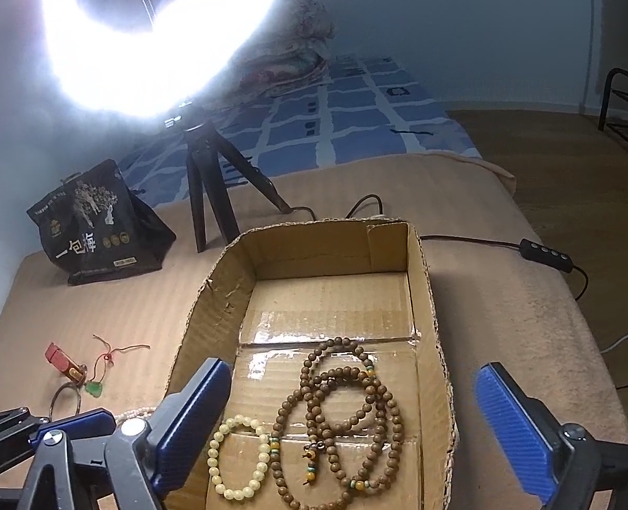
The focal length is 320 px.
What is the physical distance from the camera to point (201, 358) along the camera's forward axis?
0.235 m

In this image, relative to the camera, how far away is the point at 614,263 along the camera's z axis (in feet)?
1.926

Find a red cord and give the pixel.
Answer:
(108, 357)

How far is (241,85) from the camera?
0.930 metres

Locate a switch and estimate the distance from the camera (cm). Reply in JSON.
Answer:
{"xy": [542, 249], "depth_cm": 27.9}

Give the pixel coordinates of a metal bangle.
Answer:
(65, 399)

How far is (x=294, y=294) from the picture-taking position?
0.309 meters

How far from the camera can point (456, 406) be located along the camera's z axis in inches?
7.88

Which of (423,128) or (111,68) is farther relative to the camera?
(423,128)

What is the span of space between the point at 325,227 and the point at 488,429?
214mm

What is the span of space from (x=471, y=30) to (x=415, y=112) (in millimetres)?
1024

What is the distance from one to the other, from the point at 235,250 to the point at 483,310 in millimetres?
233

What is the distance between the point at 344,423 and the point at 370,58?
140.0cm

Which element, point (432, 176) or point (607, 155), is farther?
point (607, 155)

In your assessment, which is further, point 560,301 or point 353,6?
point 353,6

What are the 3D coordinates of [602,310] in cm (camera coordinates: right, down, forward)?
(66.4, 12.2, 51.9)

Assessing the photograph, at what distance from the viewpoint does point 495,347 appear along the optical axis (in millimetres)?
224

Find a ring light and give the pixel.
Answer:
(158,5)

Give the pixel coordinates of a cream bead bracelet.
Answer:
(238, 455)

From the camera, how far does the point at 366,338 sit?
0.255 m

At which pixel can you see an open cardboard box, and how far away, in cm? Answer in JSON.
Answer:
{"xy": [431, 325], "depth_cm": 19.3}

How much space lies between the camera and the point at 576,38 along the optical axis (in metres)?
0.969

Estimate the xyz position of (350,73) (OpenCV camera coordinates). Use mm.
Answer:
(115, -668, 1042)
